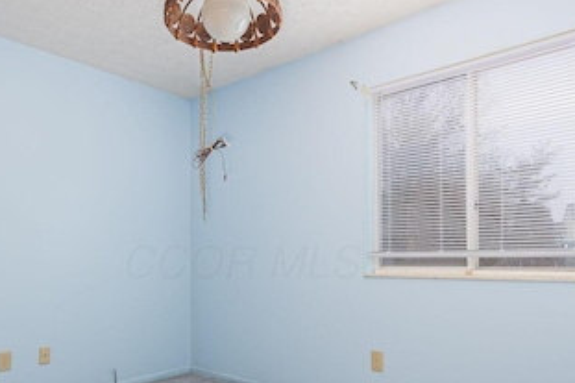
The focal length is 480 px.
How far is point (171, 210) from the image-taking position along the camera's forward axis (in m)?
3.83

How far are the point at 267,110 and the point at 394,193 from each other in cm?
118

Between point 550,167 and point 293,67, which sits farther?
point 293,67

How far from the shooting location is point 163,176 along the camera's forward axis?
3.82m

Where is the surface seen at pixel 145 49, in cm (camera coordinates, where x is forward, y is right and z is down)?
(317, -95, -90)

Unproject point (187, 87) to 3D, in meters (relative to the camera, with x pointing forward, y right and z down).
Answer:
(3.89, -0.82, -0.80)

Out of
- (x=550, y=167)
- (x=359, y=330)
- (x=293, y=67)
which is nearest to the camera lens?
(x=550, y=167)

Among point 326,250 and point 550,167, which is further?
point 326,250

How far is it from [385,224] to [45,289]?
2.22 m

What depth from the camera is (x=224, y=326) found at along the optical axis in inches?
142

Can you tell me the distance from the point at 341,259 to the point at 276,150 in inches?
37.2

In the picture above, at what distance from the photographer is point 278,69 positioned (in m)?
3.58

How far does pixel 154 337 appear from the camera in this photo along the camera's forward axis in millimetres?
3545

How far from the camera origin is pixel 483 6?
2719mm

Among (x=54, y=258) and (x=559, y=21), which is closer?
(x=559, y=21)

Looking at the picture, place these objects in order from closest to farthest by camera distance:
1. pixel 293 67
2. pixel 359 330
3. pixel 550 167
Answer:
pixel 550 167 → pixel 359 330 → pixel 293 67

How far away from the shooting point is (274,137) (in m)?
3.52

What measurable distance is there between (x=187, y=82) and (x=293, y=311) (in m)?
1.93

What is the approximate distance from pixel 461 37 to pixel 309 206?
4.20 ft

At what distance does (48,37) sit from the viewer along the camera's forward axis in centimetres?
296

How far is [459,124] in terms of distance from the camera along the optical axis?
9.16 ft

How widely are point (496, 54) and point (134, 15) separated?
1.94 m

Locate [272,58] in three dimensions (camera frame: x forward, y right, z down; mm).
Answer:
(3450, -129, -885)
